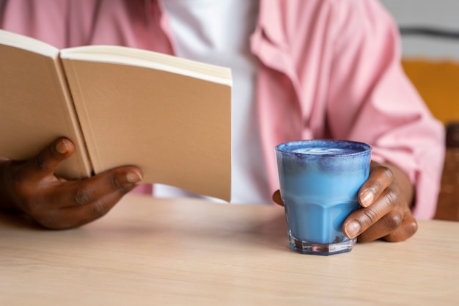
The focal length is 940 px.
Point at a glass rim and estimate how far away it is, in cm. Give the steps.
Pixel: (298, 142)
Edges: (275, 147), (372, 147)
Size in the image = 372 - 275 = 97 px
Physical size ≈ 8.4 cm
Distance = focal length · physical size / size in the image = 940 · 8.4 / 97 = 81.4 cm
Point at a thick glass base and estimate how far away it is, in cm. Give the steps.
Pixel: (321, 247)
Edges: (290, 246), (353, 246)
Size in the image = 353 - 290 = 63 px
Physical size ≈ 5.5 cm
Distance = focal length · physical size / size in the image = 940 · 5.5 / 63 = 82.1 cm
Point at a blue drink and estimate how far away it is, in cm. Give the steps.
Pixel: (321, 191)
Edges: (314, 253), (327, 140)
Size in the image = √((327 - 314)² + (253 - 140)²) = 114 px
Physical size ≈ 9.7 cm
Distance = focal length · physical size / size in the image = 940 · 9.7 / 114 = 80.0 cm
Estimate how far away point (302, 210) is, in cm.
80.6
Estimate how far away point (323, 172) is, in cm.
78.3
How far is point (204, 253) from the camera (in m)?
0.833
